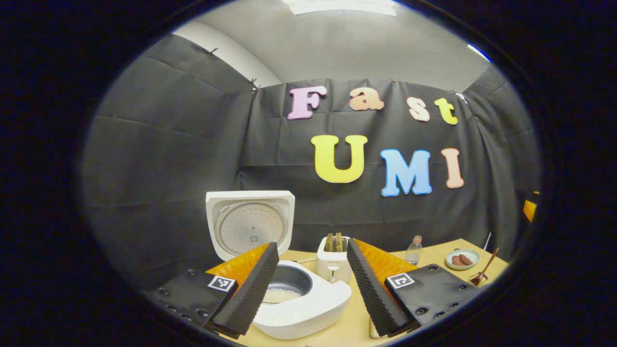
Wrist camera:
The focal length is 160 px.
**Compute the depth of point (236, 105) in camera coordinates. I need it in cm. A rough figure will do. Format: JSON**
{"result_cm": 99}

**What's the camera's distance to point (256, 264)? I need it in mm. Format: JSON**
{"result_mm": 94}

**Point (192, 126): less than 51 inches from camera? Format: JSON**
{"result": true}

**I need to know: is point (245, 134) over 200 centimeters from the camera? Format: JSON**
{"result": false}

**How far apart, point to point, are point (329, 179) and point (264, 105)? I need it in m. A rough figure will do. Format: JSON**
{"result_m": 0.87}

